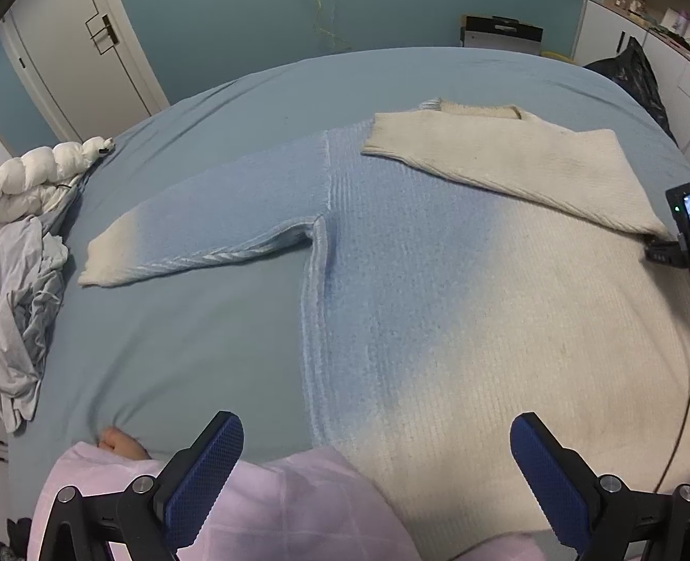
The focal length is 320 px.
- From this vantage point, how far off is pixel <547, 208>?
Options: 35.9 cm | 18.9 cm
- 35.9 cm
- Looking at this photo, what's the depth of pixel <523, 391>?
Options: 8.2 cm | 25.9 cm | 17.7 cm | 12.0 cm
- 25.9 cm
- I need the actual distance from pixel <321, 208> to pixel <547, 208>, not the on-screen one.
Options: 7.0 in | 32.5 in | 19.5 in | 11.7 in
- 11.7 in
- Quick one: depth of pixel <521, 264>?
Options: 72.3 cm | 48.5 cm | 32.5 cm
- 32.5 cm
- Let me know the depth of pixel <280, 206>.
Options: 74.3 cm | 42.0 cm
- 42.0 cm
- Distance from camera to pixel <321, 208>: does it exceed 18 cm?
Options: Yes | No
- Yes
